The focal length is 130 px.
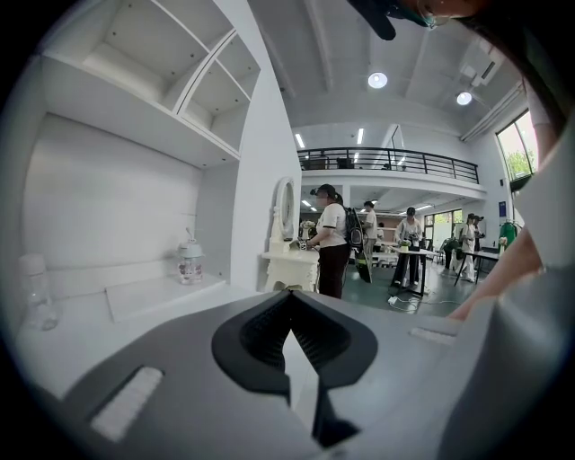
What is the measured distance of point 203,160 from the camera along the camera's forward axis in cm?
47.0

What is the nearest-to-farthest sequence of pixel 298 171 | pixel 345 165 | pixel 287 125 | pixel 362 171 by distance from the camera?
pixel 287 125 < pixel 298 171 < pixel 362 171 < pixel 345 165

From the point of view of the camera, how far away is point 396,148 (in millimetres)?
3632

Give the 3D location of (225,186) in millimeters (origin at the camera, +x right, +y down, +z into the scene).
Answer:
(-257, -169, 508)

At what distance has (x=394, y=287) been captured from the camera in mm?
2164

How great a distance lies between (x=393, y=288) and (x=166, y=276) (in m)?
3.22

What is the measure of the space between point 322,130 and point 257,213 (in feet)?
16.25

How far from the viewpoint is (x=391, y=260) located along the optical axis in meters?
3.37

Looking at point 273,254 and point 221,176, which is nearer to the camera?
point 221,176

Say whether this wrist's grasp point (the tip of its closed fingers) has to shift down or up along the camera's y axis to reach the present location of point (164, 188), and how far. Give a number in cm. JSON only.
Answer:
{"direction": "up", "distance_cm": 21.1}

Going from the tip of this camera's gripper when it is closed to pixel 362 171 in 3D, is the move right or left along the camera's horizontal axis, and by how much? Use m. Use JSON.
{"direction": "right", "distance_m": 2.021}

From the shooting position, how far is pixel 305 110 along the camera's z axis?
372.5 centimetres

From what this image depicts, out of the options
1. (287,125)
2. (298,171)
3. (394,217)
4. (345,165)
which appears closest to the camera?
(287,125)

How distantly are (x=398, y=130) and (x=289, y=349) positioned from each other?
603.3 cm

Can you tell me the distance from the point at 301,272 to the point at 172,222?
0.89m

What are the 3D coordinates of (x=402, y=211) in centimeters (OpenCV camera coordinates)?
(472.2, -68.5, 461.5)

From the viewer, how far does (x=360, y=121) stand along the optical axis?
3.52 meters

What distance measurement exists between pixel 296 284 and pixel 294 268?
139 millimetres

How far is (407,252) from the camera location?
175.4cm

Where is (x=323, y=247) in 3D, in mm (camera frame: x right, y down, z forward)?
(350, 192, 1310)

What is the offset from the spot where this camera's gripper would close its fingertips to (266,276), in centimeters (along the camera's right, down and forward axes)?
(-22.5, 42.1, 117.2)

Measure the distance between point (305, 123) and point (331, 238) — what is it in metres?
4.64

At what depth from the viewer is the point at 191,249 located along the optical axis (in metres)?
0.40

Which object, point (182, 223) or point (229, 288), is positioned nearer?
point (229, 288)

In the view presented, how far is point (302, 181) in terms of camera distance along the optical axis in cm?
380.8

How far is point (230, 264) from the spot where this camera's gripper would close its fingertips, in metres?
0.46

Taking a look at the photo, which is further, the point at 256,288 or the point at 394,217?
the point at 394,217
